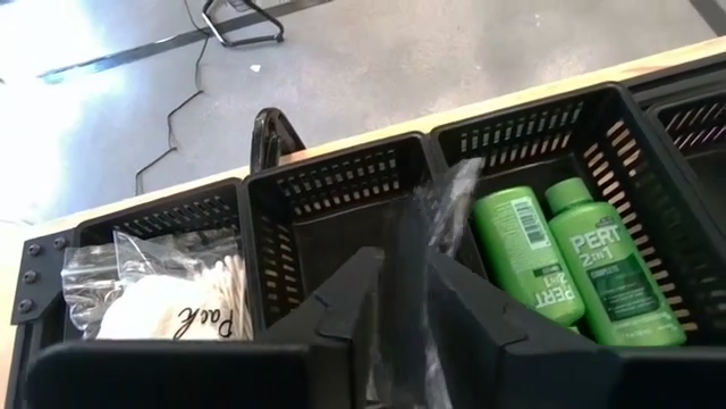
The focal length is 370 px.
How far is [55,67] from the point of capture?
5.517ft

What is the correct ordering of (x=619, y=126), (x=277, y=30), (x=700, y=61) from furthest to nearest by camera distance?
1. (x=277, y=30)
2. (x=700, y=61)
3. (x=619, y=126)

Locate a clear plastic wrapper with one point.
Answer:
(446,210)

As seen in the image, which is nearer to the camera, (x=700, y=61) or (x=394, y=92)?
(x=700, y=61)

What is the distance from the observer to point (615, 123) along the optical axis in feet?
0.68

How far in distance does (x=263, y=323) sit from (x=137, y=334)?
61mm

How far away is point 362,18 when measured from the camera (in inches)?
57.26

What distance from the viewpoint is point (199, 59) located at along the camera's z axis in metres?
1.53

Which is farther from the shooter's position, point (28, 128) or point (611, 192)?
point (28, 128)

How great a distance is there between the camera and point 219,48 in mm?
1536

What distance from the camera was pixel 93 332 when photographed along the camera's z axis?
200 mm

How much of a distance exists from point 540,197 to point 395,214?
0.310 feet

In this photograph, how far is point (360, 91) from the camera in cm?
132.2

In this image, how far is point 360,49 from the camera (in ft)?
4.58

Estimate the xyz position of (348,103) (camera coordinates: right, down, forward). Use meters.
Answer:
(-0.059, -0.369, 1.309)

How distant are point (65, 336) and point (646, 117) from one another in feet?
1.24

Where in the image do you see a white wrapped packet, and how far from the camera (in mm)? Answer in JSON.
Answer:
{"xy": [170, 307], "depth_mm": 190}

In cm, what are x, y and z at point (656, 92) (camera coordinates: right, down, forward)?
(18.4, -7.3, 23.0)

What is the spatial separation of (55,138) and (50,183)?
8.55 inches
